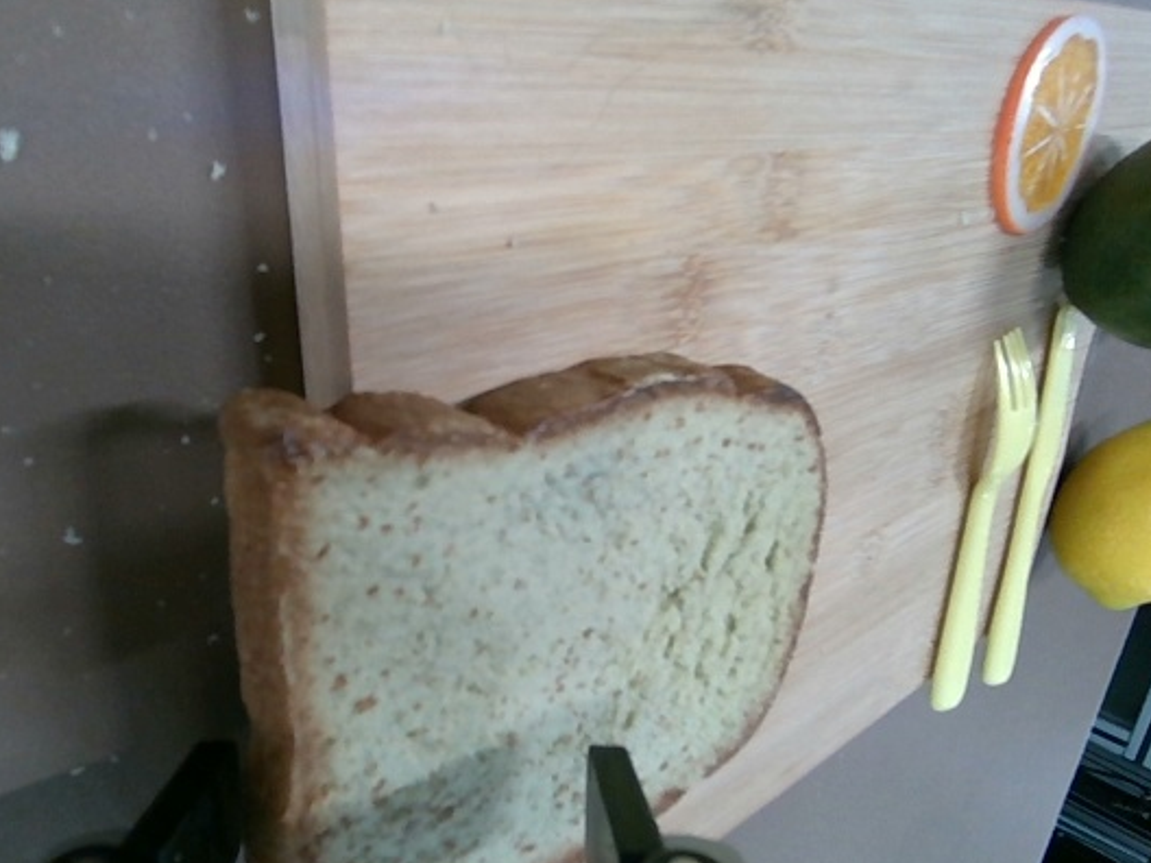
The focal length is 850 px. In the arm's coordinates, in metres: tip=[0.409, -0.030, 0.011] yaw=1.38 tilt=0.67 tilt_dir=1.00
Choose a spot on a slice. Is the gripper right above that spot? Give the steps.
Slice: pixel (532, 604)
Going straight down, the gripper lands at: (418, 783)
Error right in the picture ≈ 0.013 m
Error up in the picture ≈ 0.042 m
Picture right, in the arm's axes = (cos(yaw), sin(yaw)) = (cos(1.38), sin(1.38)) = (0.190, 0.982)
Picture up, in the arm's axes = (-sin(yaw), cos(yaw)) = (-0.982, 0.190)
Move = error right × picture right + error up × picture up = 0.013 × (0.190, 0.982) + 0.042 × (-0.982, 0.190) = (-0.039, 0.021) m
New position = tip + move = (0.409, -0.030) + (-0.039, 0.021) = (0.370, -0.009) m
Distance to move = √((-0.039)² + 0.021²) = 0.044 m
Lined up (within 0.02 m)? 0.044 ≥ 0.02, so no
